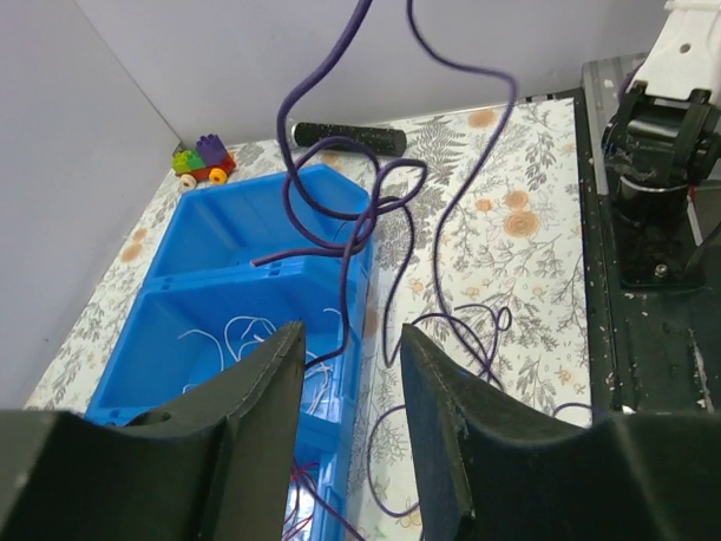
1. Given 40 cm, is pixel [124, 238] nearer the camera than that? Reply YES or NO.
NO.
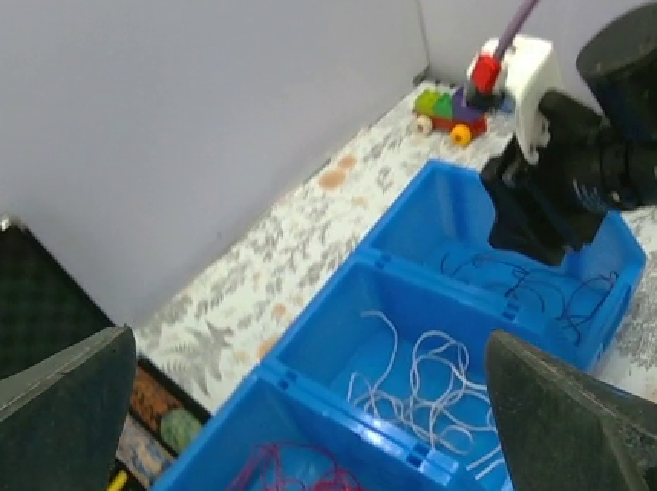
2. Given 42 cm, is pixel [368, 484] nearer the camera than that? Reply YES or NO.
NO.
